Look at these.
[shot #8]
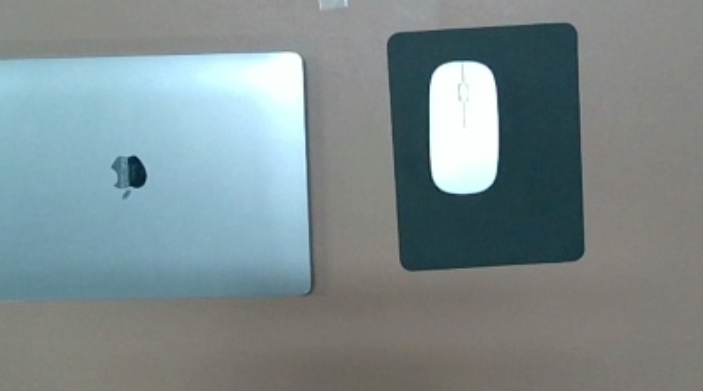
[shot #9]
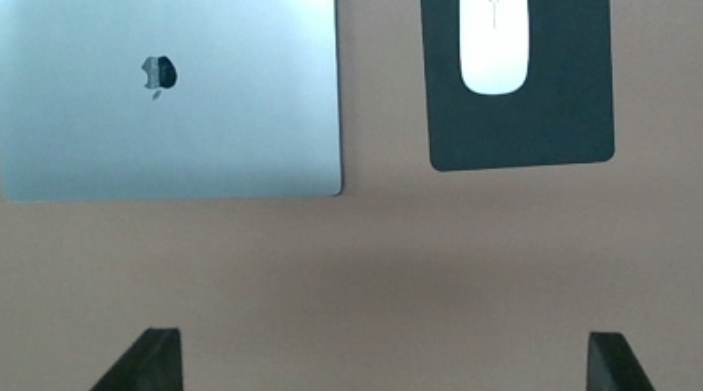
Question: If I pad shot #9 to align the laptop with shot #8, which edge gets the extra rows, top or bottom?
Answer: top

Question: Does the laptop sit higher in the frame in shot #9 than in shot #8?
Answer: yes

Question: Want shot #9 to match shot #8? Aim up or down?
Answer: up

